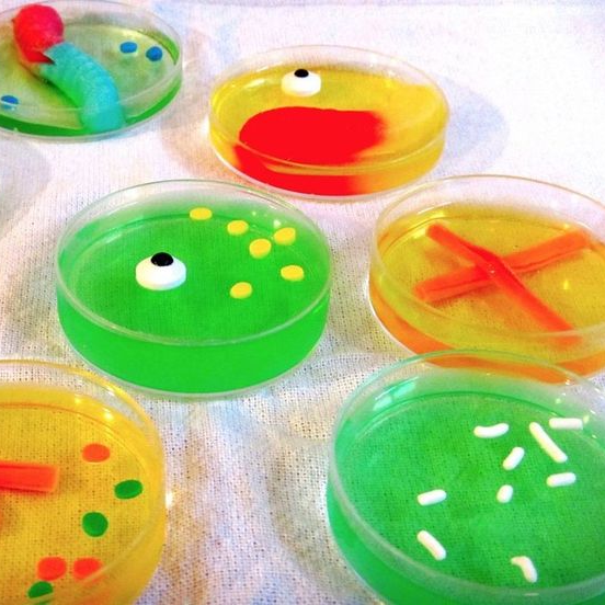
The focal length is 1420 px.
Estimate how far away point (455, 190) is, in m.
0.500
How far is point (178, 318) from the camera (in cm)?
44.4
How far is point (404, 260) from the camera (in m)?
0.476
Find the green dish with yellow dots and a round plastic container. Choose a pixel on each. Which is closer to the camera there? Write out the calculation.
Green dish with yellow dots: pixel (192, 286), depth ≈ 45.7 cm
Round plastic container: pixel (29, 525), depth ≈ 39.4 cm
Comparison: 39.4 < 45.7
Closer: round plastic container
